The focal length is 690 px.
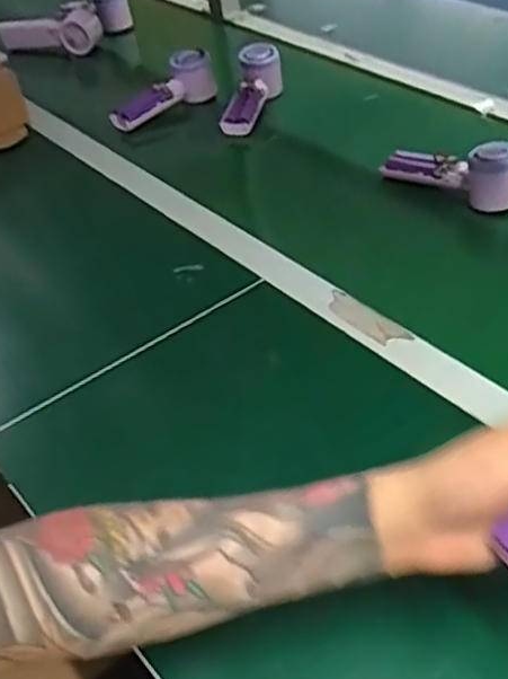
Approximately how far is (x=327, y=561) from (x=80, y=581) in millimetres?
128

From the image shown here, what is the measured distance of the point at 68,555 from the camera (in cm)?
36.2

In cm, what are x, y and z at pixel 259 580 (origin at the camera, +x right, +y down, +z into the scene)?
(0.3, 12.8, 35.3)

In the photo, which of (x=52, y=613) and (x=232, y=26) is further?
(x=232, y=26)

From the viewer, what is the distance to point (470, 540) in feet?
1.117

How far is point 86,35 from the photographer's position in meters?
1.162

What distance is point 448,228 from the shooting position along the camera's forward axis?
80.3 centimetres

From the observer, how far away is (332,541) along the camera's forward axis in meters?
0.349

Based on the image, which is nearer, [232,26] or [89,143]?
[89,143]

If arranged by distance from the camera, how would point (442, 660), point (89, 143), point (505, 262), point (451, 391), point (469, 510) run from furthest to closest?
point (89, 143) → point (505, 262) → point (451, 391) → point (442, 660) → point (469, 510)

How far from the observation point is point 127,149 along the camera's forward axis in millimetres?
990

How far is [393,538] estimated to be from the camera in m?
0.342

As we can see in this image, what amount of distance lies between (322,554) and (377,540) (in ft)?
0.101

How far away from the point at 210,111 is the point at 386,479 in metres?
0.800

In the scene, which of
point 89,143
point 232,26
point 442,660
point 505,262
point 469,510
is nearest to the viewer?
point 469,510

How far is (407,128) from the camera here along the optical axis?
116.4 centimetres

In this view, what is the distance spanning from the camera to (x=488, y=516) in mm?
337

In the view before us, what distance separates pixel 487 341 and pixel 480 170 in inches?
9.13

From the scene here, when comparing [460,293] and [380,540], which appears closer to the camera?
[380,540]

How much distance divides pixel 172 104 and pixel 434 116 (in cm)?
43.4

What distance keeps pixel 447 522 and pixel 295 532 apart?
0.261ft

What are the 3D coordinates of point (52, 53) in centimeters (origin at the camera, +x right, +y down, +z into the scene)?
(-32.1, -45.5, 122.0)

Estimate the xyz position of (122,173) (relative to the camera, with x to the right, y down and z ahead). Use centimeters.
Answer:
(-17.1, -21.6, 97.0)
